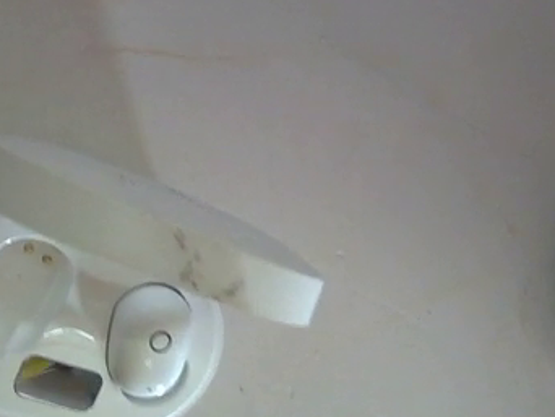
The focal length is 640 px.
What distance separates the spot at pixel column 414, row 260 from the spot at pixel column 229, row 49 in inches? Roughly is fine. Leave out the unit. 3
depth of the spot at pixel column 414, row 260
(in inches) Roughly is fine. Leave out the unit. 7
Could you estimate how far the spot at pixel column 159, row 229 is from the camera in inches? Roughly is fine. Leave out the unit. 3
